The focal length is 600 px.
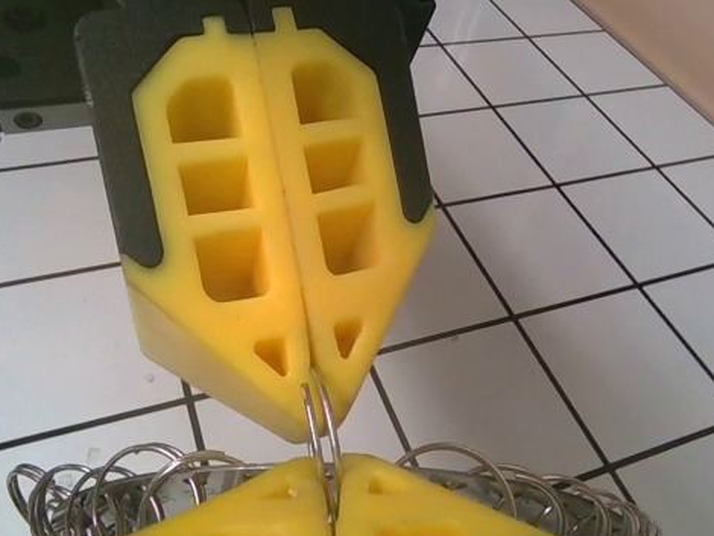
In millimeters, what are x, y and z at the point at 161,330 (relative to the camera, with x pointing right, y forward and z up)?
(-30, 92, -10)

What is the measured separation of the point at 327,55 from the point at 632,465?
1.002 feet

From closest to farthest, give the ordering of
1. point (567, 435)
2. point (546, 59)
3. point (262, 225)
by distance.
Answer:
point (262, 225) → point (567, 435) → point (546, 59)

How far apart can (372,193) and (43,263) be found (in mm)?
308

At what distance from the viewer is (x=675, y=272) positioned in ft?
1.397

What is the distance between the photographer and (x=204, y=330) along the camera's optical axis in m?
0.087

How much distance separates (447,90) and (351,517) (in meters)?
0.498

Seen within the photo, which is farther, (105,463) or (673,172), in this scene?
(673,172)

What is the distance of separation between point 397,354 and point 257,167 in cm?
26.4

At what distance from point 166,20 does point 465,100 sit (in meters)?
0.459

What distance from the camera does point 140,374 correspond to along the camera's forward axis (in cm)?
30.9

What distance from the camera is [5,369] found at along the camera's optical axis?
0.297m

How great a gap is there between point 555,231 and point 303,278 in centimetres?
37.2

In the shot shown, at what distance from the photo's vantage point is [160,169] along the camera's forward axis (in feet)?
0.286

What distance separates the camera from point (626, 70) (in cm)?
59.8

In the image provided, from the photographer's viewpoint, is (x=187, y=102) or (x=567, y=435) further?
(x=567, y=435)

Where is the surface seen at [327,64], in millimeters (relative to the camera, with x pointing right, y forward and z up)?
(-5, 99, 34)

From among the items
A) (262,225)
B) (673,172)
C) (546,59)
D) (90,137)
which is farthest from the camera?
(546,59)

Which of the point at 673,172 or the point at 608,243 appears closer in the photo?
the point at 608,243

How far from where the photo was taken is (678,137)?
1.760 feet

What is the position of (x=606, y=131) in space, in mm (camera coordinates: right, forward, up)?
(213, 525, 117)

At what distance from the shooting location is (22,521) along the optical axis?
255mm

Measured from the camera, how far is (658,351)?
378 mm
